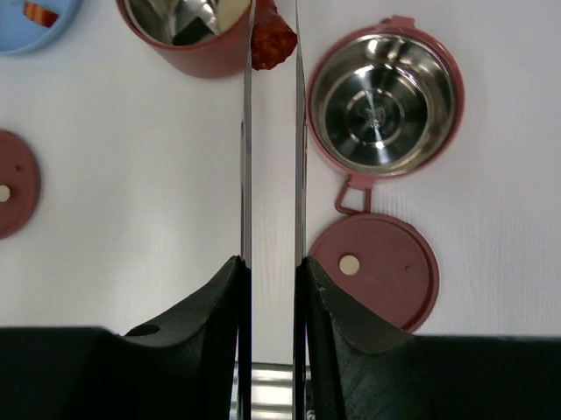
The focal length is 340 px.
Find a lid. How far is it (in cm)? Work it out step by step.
Position in the image: (372, 254)
Opposite edges: (334, 224), (434, 302)
Span in pixels = √((434 - 334)² + (302 - 224)²) = 127 px
Real span ≈ 13.4 cm
Distance from the camera = focal length · real span / span in pixels = 340 · 13.4 / 127 = 35.9 cm
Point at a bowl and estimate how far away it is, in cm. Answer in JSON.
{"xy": [387, 91], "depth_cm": 36.6}
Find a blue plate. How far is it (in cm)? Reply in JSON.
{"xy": [22, 35], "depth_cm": 43.2}
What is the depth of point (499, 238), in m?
0.363
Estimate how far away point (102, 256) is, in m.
0.424
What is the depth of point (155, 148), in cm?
41.4
